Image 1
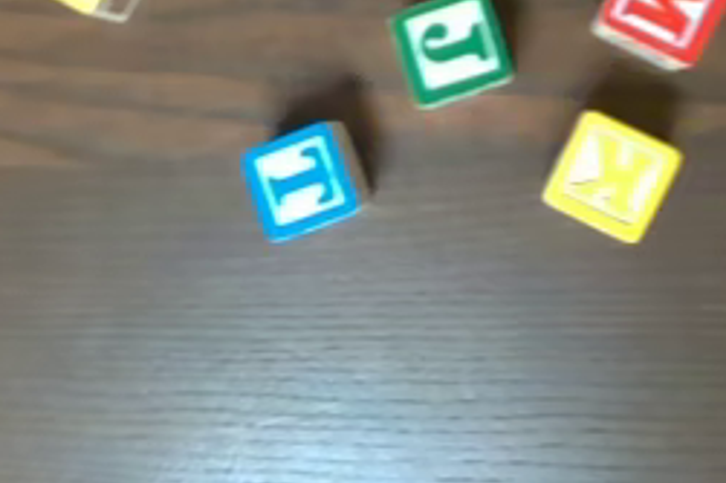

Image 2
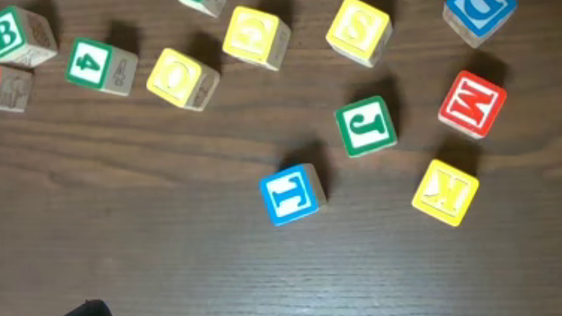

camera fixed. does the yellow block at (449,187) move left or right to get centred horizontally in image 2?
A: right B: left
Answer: B: left
